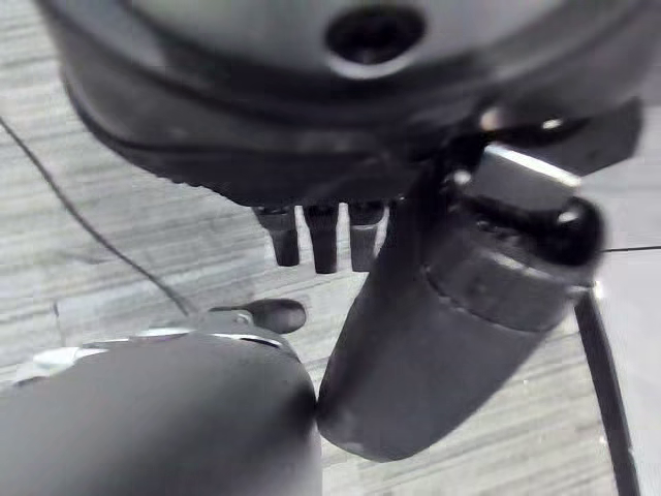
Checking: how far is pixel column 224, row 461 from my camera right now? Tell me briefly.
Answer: 9.8 cm from the camera.
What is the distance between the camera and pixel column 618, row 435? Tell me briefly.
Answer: Its depth is about 67.1 cm.
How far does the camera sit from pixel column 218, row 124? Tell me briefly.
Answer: Around 4.8 cm.
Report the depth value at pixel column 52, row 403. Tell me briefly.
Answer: Somewhere near 9.5 cm.
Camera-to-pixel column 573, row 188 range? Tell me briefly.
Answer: 4.5 cm from the camera.
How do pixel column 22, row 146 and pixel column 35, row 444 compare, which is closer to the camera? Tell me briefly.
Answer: Pixel column 35, row 444 is the nearer one.
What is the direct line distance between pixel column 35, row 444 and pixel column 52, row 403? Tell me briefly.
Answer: I'd say 2.0 cm.
